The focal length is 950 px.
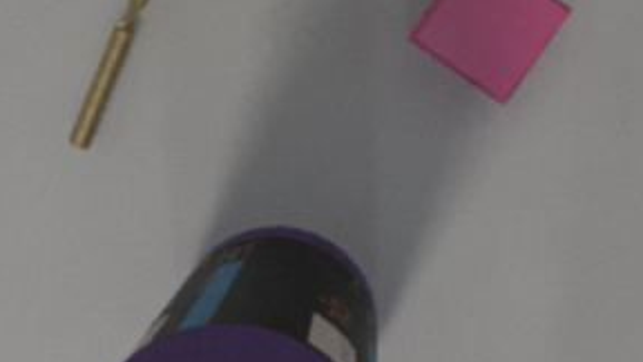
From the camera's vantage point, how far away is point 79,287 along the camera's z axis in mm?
307

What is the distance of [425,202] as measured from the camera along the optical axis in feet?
0.97

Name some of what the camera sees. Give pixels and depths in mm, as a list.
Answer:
- cube [490, 23]: 255 mm

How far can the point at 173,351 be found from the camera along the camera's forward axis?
187 mm

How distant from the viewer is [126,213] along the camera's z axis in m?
0.30
